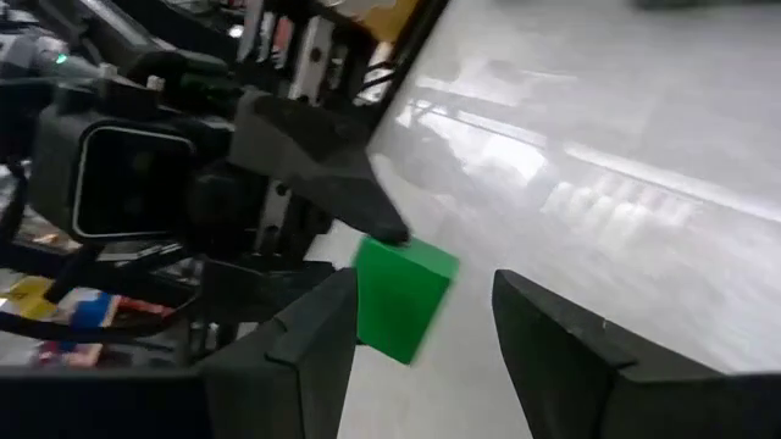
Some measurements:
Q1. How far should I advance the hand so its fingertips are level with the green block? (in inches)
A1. 0.6 inches

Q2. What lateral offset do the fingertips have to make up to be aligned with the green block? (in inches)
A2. Left: 0.2 inches

